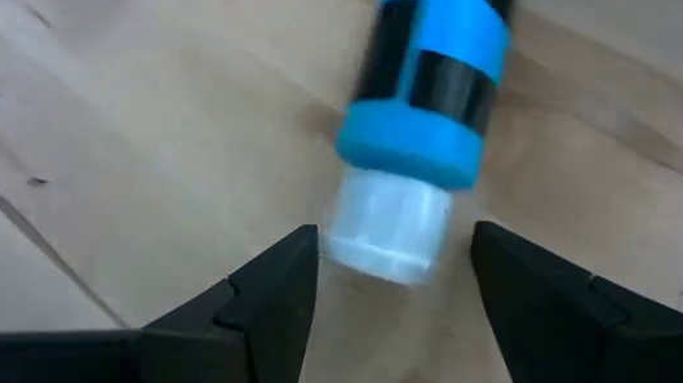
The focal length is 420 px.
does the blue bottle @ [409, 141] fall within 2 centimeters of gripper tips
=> No
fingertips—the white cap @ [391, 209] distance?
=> 24 millimeters
